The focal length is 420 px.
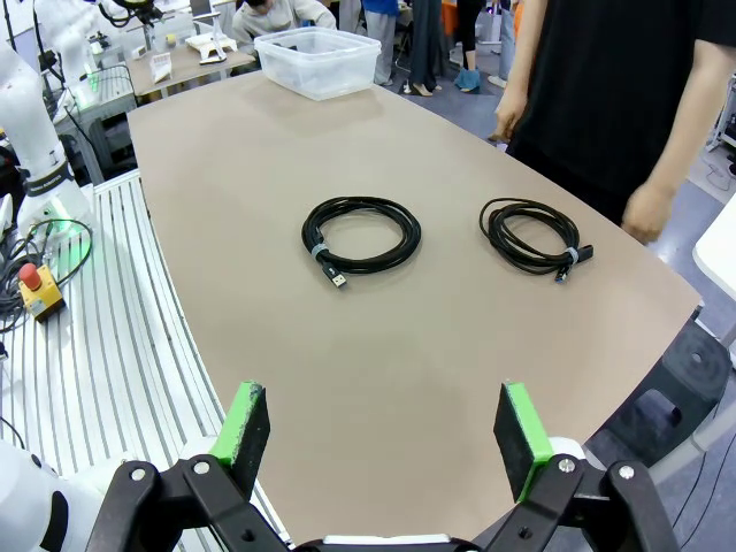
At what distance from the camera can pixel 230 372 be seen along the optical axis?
0.40m

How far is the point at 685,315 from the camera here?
440 mm

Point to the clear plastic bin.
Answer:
(345, 71)

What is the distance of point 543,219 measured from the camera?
0.57m

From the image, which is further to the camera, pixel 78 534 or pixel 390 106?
pixel 390 106

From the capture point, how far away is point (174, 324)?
2.046 feet

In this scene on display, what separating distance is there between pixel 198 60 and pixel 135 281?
169.1cm

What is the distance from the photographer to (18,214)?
0.73 m

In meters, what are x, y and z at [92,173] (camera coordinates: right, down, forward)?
(-1.340, -0.549, 1.650)

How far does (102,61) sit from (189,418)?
12.601 feet

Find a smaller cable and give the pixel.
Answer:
(530, 236)

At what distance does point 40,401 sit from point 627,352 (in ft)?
2.75

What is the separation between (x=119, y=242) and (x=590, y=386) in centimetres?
88.4

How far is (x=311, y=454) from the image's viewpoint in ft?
1.11

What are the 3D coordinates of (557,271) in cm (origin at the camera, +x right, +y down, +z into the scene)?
(23.9, -1.8, 49.2)

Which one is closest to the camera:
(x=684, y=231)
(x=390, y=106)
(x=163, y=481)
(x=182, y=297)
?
(x=163, y=481)

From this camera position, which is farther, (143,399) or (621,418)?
(621,418)

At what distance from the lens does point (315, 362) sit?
1.335ft

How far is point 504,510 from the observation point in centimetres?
30.0
